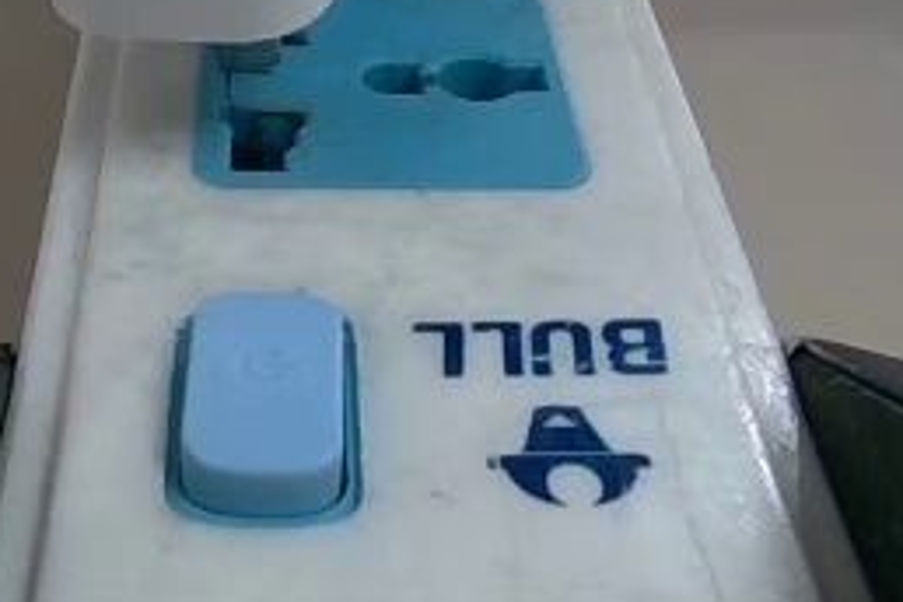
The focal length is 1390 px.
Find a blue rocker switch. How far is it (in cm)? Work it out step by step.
Position in the image: (267, 376)
Edges: (173, 407), (351, 407)
Apparent size = 351 - 173 = 178 px
Actual size: about 1.1 cm
Distance from the camera = focal length * actual size / apparent size = 1390 * 1.1 / 178 = 8.6 cm
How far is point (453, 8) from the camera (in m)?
0.132
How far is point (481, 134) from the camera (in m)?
0.116
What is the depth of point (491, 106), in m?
0.120
